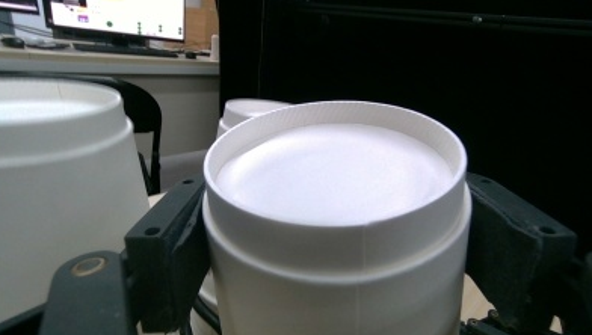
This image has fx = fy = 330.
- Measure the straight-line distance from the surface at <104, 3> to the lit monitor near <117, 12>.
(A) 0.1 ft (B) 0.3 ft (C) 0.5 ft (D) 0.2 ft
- (D) 0.2 ft
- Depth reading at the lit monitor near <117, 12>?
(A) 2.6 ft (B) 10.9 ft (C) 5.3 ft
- (C) 5.3 ft
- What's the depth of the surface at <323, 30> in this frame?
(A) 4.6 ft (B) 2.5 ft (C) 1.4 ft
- (A) 4.6 ft
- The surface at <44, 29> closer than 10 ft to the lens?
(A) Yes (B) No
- (A) Yes
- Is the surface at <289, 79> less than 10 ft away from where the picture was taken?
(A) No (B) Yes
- (B) Yes
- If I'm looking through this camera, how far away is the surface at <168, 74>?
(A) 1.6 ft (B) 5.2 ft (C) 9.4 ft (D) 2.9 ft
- (B) 5.2 ft
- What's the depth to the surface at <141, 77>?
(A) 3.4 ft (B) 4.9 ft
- (B) 4.9 ft
